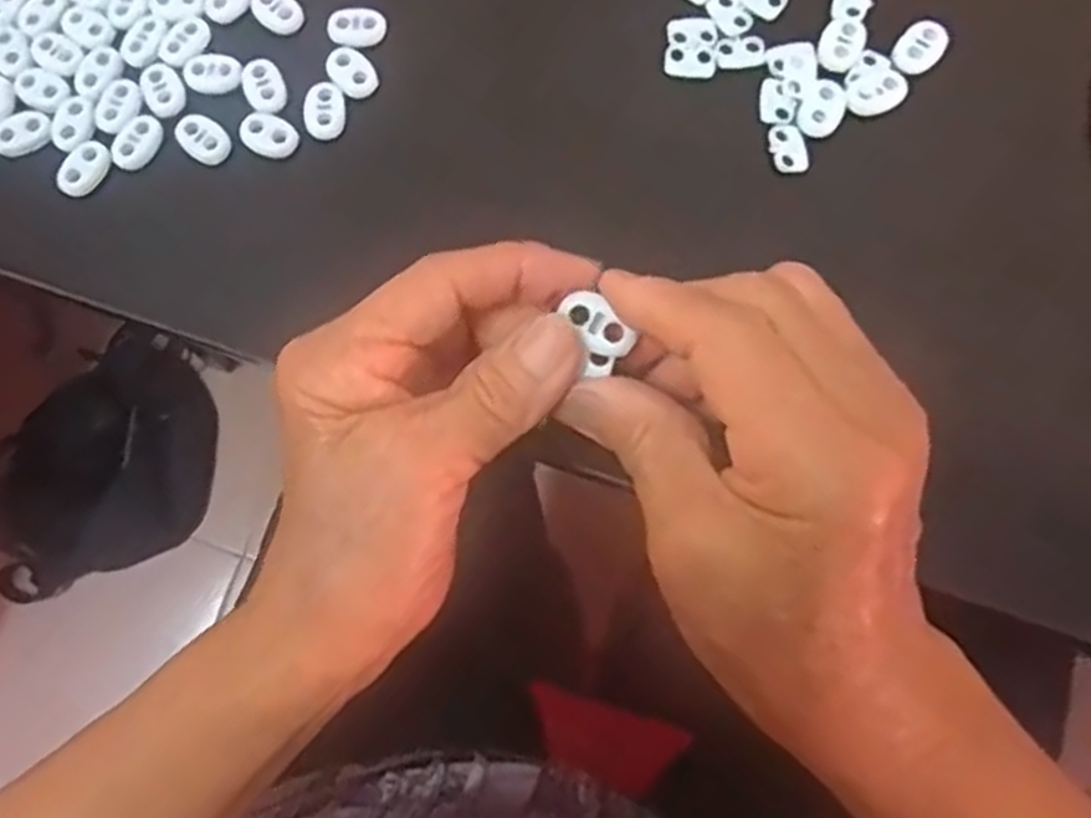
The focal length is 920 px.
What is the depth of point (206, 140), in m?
0.34
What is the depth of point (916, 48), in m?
0.34
